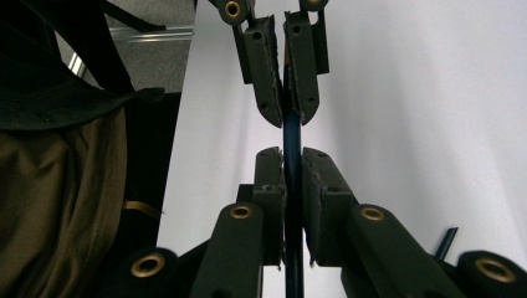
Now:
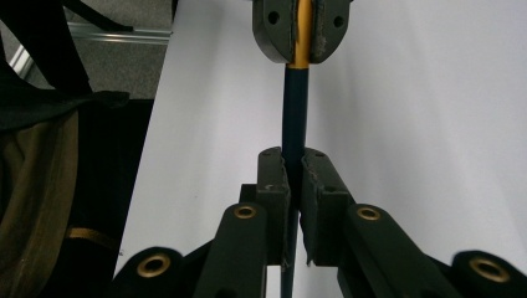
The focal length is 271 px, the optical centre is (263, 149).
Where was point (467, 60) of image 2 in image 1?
[472, 29]
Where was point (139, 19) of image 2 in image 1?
[170, 17]
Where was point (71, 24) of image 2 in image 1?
[112, 29]
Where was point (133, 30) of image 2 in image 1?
[166, 28]
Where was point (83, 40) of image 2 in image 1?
[124, 43]
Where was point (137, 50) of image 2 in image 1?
[170, 47]
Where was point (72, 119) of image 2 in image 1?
[120, 114]
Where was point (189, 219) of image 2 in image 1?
[213, 186]
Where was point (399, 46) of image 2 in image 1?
[401, 23]
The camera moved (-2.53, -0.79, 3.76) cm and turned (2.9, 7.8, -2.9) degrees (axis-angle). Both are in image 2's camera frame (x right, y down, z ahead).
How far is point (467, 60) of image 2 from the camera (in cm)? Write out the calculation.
In image 1: (472, 29)
Lens distortion: small
With the camera's turn undone = (472, 29) rotated by (-2.9, -7.8, 2.9) degrees = (420, 63)
Shift in x = 420 - 467 = -47 px
Pixels from centre = 420 - 263 = 157 px
Depth = (focal length · move right - pixels from centre · move ahead) / shift = (271 · (-2.53) - 157 · 3.76) / (-47) = (-685.63 - 590.32) / (-47) = -1275.95 / (-47) = 27.1 cm
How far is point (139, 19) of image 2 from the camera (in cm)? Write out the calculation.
In image 1: (170, 17)
Lens distortion: small
With the camera's turn undone = (170, 17) rotated by (-2.9, -7.8, 2.9) degrees = (136, 21)
Shift in x = 136 - 139 = -3 px, too small to triangulate
Depth by eye ≈ 114.0 cm
